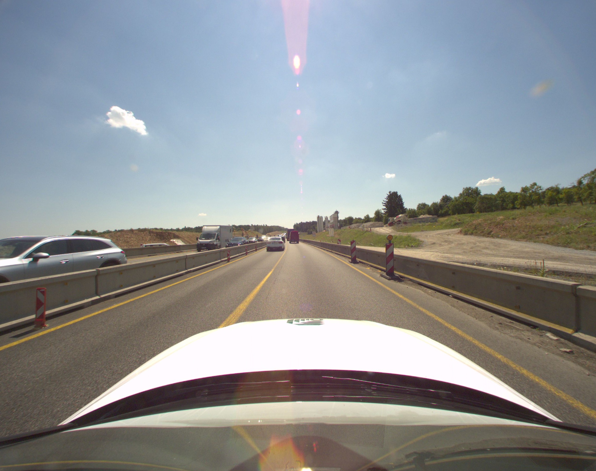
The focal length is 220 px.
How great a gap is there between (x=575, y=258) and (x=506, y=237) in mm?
11330

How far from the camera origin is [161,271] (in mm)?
7783

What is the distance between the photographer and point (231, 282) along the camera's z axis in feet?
25.0

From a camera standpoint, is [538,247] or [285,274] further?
[538,247]

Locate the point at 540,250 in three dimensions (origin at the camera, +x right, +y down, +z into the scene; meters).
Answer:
(17.09, 1.15, 15.98)

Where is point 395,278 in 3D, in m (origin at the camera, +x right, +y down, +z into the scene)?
(3.15, 1.46, 7.53)

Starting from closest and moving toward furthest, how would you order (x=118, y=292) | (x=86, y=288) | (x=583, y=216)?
1. (x=86, y=288)
2. (x=118, y=292)
3. (x=583, y=216)

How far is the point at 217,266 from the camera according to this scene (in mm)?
11765

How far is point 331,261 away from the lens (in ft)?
43.1

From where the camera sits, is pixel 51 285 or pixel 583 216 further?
pixel 583 216

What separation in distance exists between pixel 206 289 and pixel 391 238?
110 ft

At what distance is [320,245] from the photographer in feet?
90.7

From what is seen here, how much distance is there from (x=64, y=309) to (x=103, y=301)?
43.3 inches

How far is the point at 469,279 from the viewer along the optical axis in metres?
4.93

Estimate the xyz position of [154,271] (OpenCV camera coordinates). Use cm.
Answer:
(-492, 121, 741)

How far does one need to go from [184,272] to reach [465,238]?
29.4 metres

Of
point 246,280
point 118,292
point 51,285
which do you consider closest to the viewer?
point 51,285

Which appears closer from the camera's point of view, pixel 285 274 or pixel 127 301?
pixel 127 301

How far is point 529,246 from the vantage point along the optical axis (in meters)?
18.0

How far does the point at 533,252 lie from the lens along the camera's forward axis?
15356mm

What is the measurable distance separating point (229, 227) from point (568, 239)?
107ft

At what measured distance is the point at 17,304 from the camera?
3.86 meters

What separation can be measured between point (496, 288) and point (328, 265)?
7.38 metres
